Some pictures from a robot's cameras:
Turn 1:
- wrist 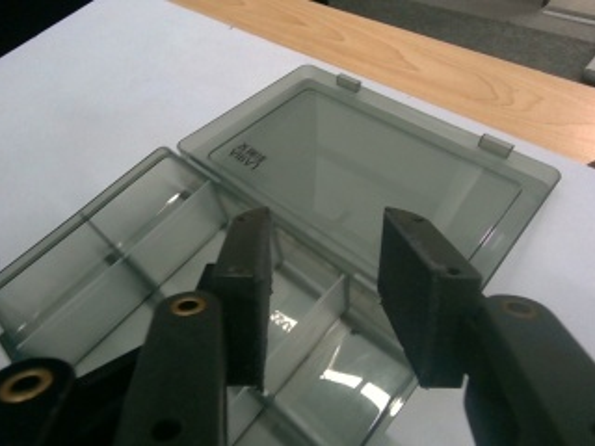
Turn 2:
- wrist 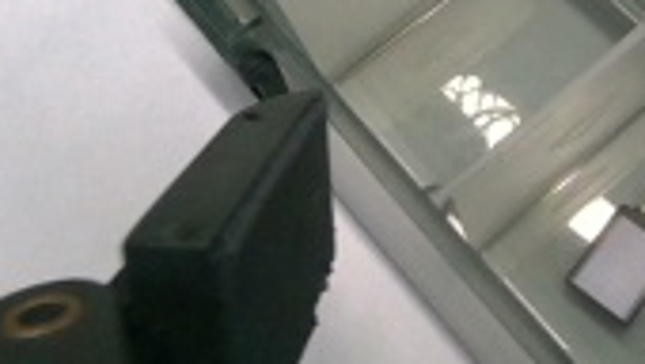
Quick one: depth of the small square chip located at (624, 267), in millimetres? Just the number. 145
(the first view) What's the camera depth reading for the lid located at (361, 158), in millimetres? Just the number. 280
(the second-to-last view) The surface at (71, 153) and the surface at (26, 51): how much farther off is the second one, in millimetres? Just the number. 99
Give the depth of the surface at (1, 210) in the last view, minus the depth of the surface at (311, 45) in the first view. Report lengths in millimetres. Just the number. -201
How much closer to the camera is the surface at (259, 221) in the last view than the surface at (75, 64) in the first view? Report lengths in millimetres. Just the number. 321
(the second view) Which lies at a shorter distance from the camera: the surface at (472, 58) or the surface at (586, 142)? surface at (586, 142)
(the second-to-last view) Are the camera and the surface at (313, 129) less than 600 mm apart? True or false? True.
